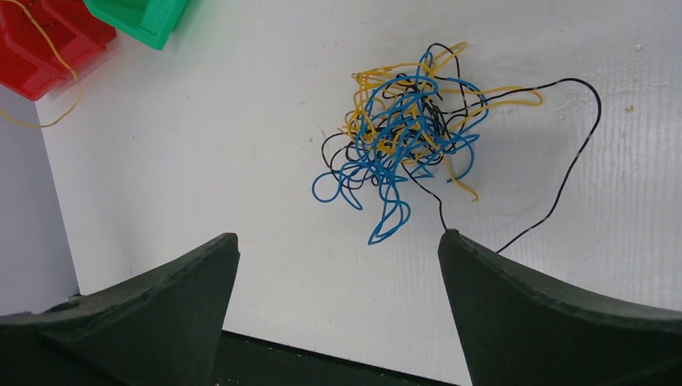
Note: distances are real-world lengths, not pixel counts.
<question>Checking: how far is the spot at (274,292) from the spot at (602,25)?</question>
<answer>37.6 cm</answer>
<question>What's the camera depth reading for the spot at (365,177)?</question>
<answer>30.8 cm</answer>
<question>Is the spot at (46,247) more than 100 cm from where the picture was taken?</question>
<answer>nope</answer>
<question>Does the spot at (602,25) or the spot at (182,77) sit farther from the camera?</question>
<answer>the spot at (182,77)</answer>
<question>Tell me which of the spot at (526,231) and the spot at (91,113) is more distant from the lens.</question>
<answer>the spot at (91,113)</answer>
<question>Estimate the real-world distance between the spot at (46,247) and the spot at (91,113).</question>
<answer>33.2 cm</answer>
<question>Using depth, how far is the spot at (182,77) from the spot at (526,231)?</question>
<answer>40.2 cm</answer>
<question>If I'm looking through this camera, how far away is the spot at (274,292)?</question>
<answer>40.4 cm</answer>
